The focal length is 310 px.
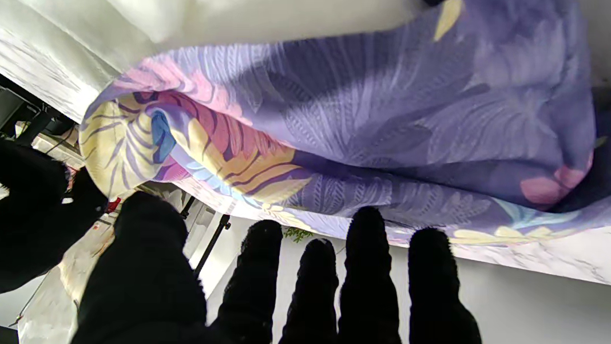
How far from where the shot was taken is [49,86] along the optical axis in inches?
23.20

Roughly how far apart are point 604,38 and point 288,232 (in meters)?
0.71

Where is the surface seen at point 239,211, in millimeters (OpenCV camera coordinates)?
(-182, 110, 858)

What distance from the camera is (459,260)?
502 millimetres

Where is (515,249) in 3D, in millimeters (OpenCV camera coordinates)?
(260, 96, 385)

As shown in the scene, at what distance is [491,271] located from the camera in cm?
46.8

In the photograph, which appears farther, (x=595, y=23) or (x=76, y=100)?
(x=76, y=100)

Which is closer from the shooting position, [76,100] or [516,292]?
[516,292]

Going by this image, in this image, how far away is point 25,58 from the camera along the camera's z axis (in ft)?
1.67

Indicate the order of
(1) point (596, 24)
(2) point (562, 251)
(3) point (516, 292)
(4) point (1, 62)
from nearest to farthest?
(1) point (596, 24)
(2) point (562, 251)
(3) point (516, 292)
(4) point (1, 62)

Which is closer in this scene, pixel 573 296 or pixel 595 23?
pixel 595 23

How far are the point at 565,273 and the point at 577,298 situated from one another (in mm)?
42

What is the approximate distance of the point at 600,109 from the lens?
189 millimetres

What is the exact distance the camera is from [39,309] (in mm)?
1819

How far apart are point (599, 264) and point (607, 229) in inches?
3.26

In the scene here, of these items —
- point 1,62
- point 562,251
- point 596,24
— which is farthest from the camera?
point 1,62

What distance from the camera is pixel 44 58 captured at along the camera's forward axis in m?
0.48

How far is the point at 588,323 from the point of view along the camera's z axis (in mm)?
370

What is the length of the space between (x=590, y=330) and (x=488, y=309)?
109 millimetres

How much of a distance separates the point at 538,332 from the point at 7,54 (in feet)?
3.01

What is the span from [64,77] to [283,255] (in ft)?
1.84

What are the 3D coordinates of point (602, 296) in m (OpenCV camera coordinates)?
(0.367, 0.153, 0.379)

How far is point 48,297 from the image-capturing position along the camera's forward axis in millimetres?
1851
